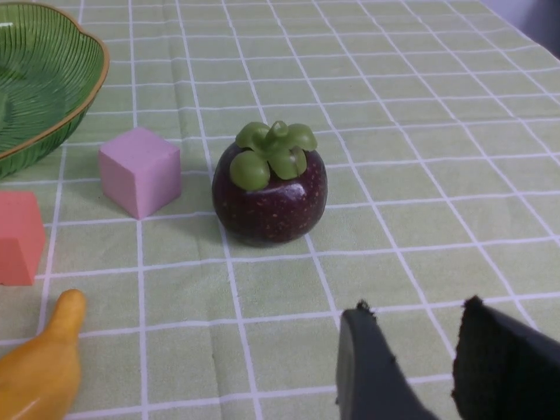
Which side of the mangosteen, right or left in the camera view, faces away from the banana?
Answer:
Right.
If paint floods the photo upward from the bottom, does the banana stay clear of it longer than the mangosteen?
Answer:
No.
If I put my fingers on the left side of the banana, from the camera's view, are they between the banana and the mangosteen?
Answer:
No.
